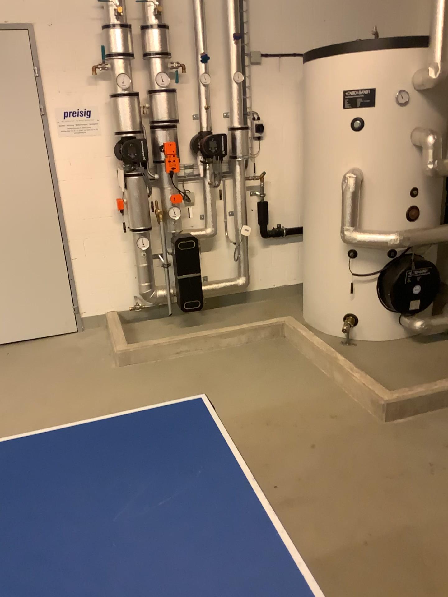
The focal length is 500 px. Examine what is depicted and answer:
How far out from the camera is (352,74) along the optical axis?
10.1 feet

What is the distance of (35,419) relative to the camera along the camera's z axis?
112 inches

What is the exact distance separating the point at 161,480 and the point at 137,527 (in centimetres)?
14

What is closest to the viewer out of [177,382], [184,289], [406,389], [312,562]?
[312,562]

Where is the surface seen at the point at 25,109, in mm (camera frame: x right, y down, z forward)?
(-1379, -1275, 3461)

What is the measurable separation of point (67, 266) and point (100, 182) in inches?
27.5

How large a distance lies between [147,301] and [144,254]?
15.7 inches

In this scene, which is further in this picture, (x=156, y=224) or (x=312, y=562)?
(x=156, y=224)

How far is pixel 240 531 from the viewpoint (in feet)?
3.28

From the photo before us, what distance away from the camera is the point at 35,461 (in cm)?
126

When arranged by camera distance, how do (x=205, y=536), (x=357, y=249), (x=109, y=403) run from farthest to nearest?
(x=357, y=249)
(x=109, y=403)
(x=205, y=536)

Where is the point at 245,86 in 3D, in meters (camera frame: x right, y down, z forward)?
(0.17, -1.59, 3.82)

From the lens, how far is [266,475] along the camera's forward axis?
2.26 metres

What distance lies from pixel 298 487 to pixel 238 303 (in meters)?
2.24

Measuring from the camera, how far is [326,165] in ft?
11.1

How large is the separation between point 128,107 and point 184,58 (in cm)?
58

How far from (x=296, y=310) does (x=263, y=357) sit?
89 cm

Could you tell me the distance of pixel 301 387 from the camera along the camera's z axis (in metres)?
3.01

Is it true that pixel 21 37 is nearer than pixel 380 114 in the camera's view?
No

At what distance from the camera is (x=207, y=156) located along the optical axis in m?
3.82

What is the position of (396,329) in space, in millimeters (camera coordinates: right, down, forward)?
(1229, 261, 3504)

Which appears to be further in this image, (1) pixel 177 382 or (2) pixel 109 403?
(1) pixel 177 382

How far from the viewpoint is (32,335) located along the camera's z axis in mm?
3928
